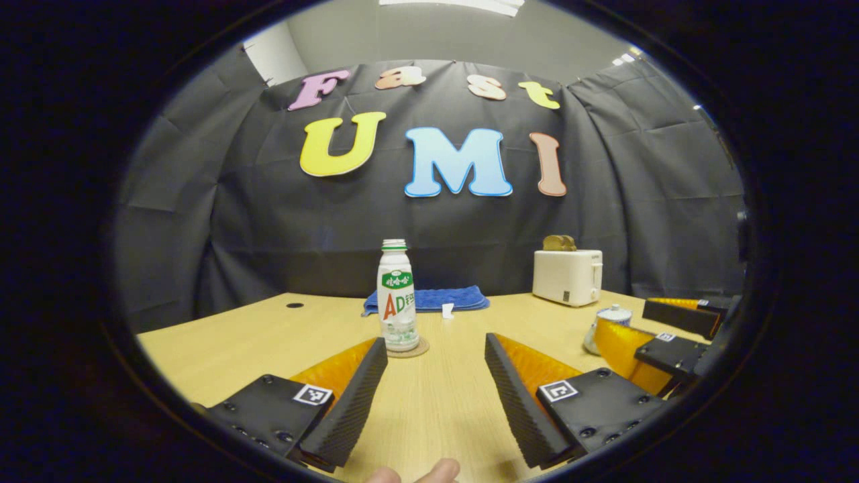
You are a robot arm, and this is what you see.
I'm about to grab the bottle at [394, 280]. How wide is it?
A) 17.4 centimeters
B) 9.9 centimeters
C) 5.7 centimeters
C
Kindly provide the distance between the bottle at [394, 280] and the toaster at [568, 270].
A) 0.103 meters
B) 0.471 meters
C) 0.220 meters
B
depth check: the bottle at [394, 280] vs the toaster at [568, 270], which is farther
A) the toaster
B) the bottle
A
